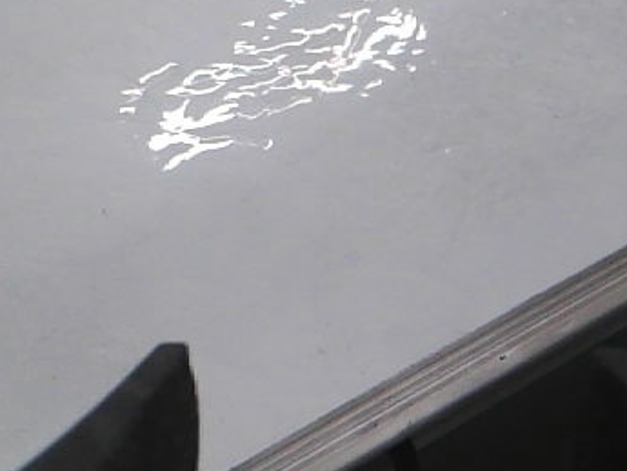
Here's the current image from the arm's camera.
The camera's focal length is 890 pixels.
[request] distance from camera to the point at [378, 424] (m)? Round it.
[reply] 0.30 m
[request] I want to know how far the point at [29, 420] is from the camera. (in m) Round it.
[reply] 0.27 m
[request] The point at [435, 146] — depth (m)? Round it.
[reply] 0.29 m
